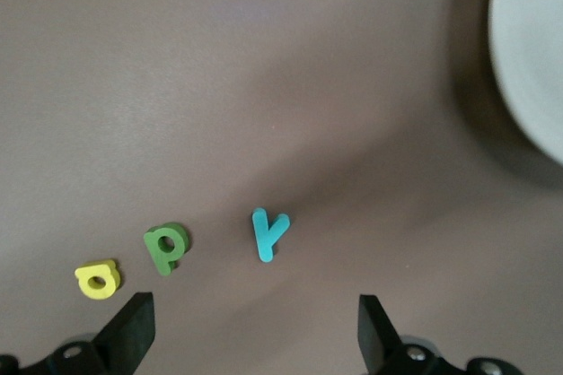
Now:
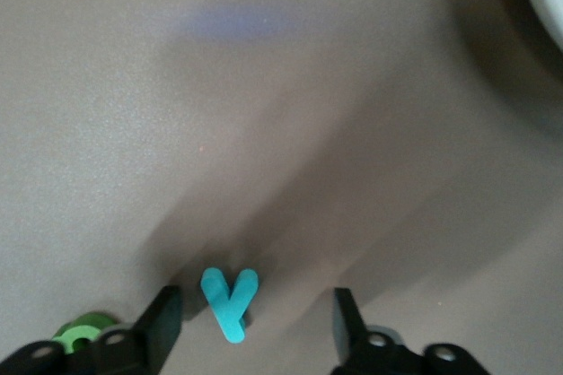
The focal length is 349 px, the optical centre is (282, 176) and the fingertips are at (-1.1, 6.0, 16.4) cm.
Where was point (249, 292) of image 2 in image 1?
[282, 228]
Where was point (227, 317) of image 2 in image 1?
[264, 242]
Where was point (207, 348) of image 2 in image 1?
[245, 263]
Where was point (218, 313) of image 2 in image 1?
[259, 239]
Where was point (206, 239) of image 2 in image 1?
[262, 188]
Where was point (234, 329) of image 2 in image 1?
[267, 252]
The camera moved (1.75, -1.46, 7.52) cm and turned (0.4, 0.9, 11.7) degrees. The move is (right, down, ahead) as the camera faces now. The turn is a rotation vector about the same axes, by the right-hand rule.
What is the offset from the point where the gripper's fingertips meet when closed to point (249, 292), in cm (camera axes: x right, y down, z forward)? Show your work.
In image 1: (282, 228)
Lens distortion: small
With the camera's turn undone = (282, 228) rotated by (-0.4, -0.9, -11.7) degrees = (287, 230)
Disparity in y = 230 - 292 = -62 px
Pixels from centre = 230 - 176 = 54 px
Depth = (focal length * move down - pixels from centre * move ahead) / disparity = (349 * (-1.46) - 54 * 7.52) / (-62) = (-509.54 - 406.08) / (-62) = -915.62 / (-62) = 14.8 cm
Right of the camera = (x - centre x) * depth / focal length = (249 - 282) * 14.8 / 349 = -1.4 cm
Down from the camera = (y - centre y) * depth / focal length = (292 - 176) * 14.8 / 349 = 4.9 cm
Offset = (right, down, depth) - fingertips = (-1.4, 4.9, 14.8) - (-1.1, 6.0, 16.4) = (-0.3, -1.1, -1.6) cm
Between the fingers? maybe
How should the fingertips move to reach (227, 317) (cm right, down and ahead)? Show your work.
In image 1: (264, 242)
Lens distortion: small
With the camera's turn undone = (264, 242) rotated by (-0.4, -0.9, -11.7) degrees = (273, 247)
Disparity in y = 247 - 317 = -70 px
Pixels from centre = 247 - 176 = 71 px
Depth = (focal length * move down - pixels from centre * move ahead) / disparity = (349 * (-1.46) - 71 * 7.52) / (-70) = (-509.54 - 533.92) / (-70) = -1043.46 / (-70) = 14.9 cm
Right of the camera = (x - centre x) * depth / focal length = (227 - 282) * 14.9 / 349 = -2.3 cm
Down from the camera = (y - centre y) * depth / focal length = (317 - 176) * 14.9 / 349 = 6.0 cm
Offset = (right, down, depth) - fingertips = (-2.3, 6.0, 14.9) - (-1.1, 6.0, 16.4) = (-1.2, 0.0, -1.5) cm
Between the fingers? yes
